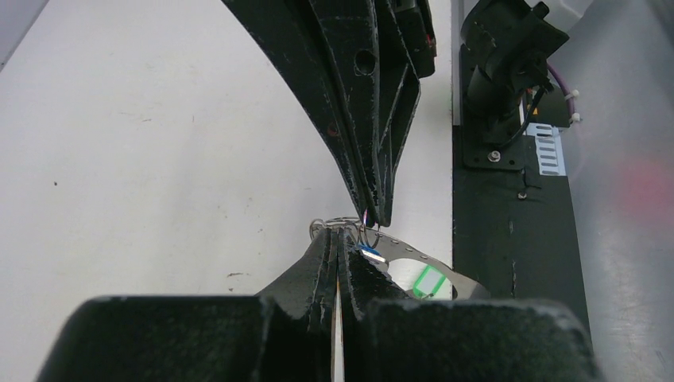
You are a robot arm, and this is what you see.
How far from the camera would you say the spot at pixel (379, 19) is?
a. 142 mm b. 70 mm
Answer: a. 142 mm
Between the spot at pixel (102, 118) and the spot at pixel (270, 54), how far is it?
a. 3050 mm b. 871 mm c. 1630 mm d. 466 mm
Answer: d. 466 mm
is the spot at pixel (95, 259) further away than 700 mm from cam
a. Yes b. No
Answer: b. No
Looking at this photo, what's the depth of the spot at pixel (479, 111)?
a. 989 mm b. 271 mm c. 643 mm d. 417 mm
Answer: d. 417 mm
